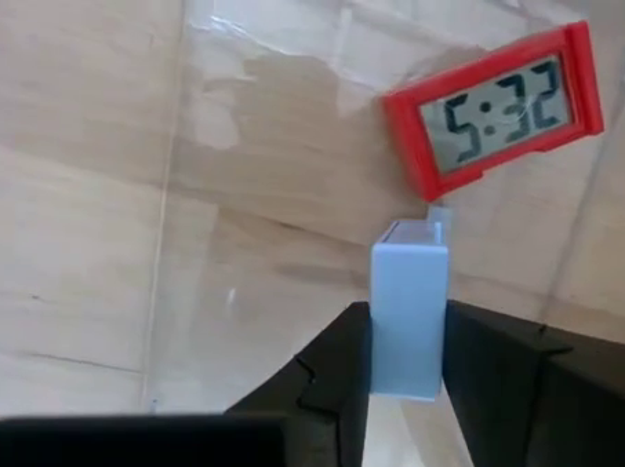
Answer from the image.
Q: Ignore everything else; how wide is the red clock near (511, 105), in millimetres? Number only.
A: 31
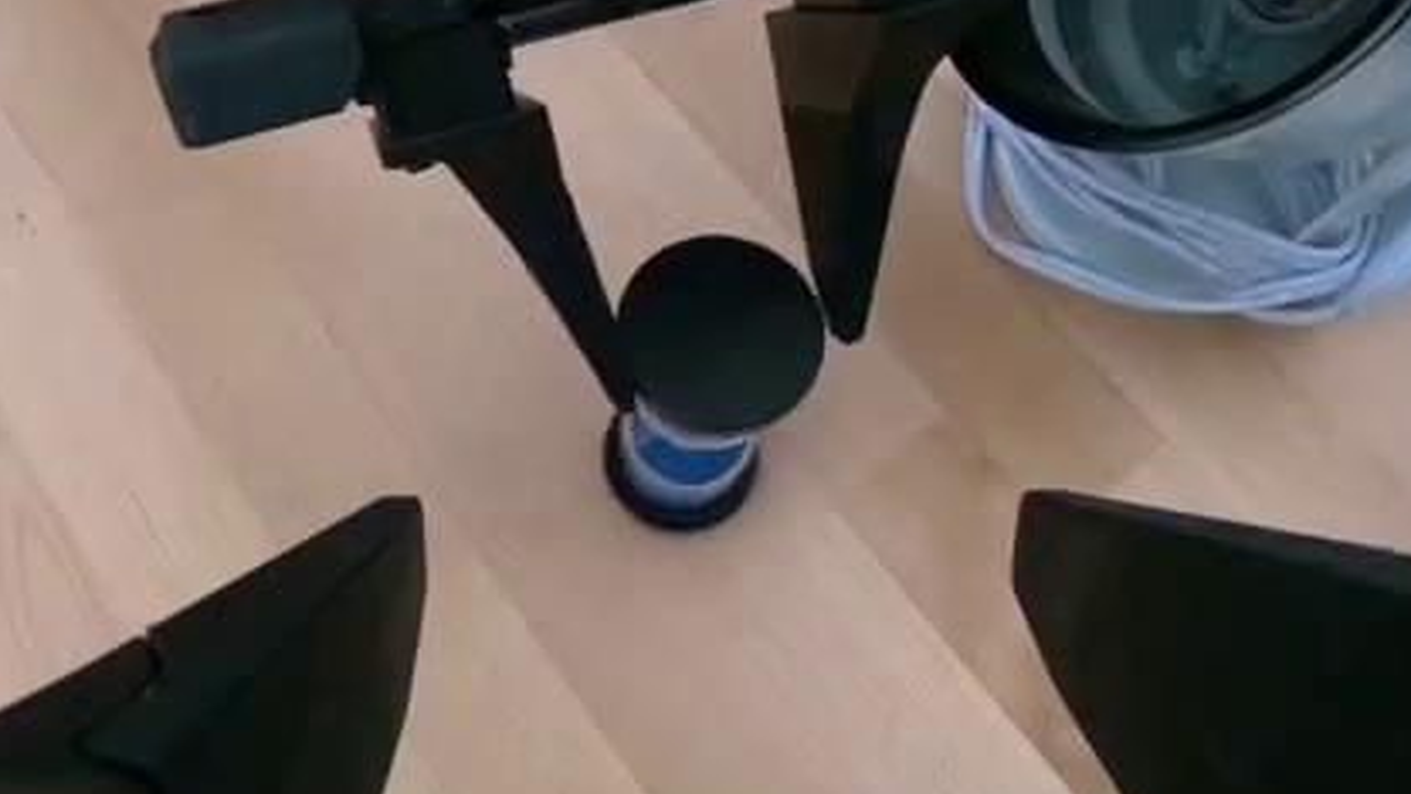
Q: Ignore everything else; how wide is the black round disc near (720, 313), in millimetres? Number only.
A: 42
